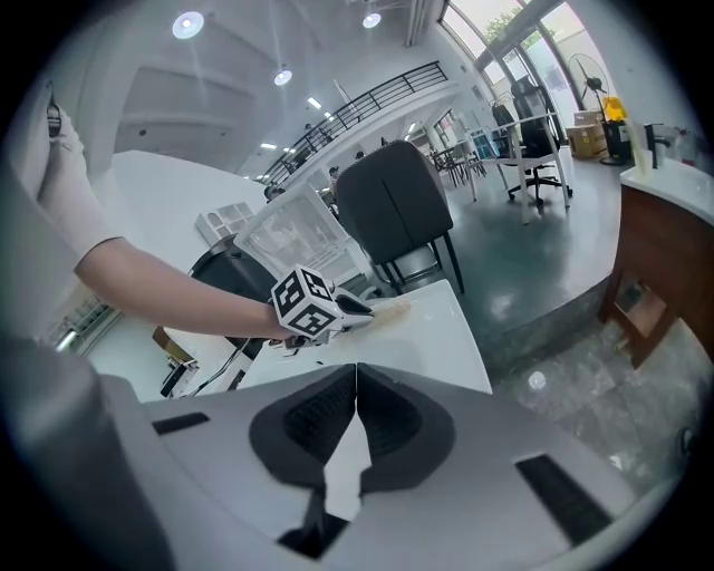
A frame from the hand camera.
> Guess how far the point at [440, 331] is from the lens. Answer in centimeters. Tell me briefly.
Along the camera's viewing axis, the point at [440, 331] is 26.7 centimeters out.
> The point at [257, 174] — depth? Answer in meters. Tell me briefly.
The distance between the lens and the point at [257, 174] is 4.952 meters.
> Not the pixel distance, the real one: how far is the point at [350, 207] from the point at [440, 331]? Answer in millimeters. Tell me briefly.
The point at [350, 207] and the point at [440, 331] sit about 506 millimeters from each other.
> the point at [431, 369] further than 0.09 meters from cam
yep
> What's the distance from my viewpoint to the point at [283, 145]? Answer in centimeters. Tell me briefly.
Measured from the camera, the point at [283, 145] is 460.6 centimeters away.
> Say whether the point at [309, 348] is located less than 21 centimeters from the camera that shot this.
nope
